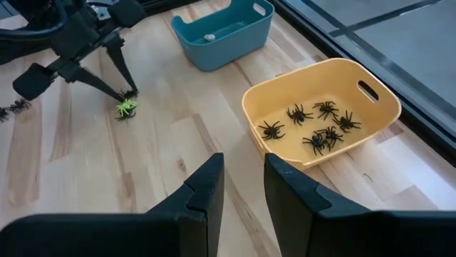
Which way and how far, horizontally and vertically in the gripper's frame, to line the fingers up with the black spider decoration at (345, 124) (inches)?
right: 5.5 and down: 1.7
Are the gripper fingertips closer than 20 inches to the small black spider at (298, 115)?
Yep.
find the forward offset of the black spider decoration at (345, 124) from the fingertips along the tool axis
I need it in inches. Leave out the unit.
7.0
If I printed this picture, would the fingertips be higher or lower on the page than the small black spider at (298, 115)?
Lower.
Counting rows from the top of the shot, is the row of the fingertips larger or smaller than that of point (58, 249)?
Smaller.
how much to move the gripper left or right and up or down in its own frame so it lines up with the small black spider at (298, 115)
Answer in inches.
right: 3.3 and down: 1.5
